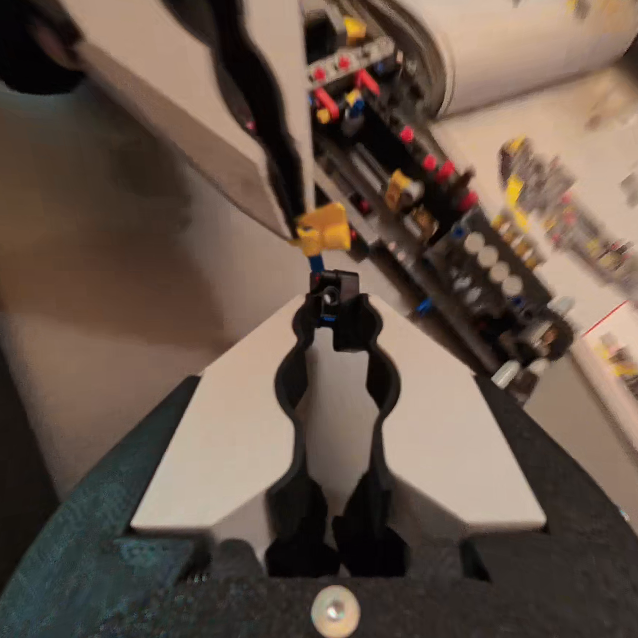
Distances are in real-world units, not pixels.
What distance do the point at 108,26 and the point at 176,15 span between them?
0.015 m

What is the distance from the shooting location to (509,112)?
0.251m

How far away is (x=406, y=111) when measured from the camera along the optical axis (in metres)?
0.233

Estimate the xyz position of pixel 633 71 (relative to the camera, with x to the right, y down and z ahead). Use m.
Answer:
(0.257, -0.200, 0.316)

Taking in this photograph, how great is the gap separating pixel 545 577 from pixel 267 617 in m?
0.039

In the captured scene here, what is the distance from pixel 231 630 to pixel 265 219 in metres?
0.099

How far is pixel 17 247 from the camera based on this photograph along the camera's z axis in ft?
0.515

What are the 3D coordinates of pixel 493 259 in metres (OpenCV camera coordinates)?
(0.075, -0.025, 0.164)

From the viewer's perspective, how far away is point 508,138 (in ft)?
0.798

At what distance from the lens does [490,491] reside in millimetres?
65

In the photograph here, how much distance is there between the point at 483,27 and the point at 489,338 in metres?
0.172

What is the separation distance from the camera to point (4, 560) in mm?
110

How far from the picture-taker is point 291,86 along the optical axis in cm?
11.4

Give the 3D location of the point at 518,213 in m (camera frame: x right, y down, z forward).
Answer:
(0.118, -0.061, 0.226)

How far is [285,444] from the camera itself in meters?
0.077

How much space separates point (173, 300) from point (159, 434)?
93 mm

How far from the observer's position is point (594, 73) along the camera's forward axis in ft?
0.952
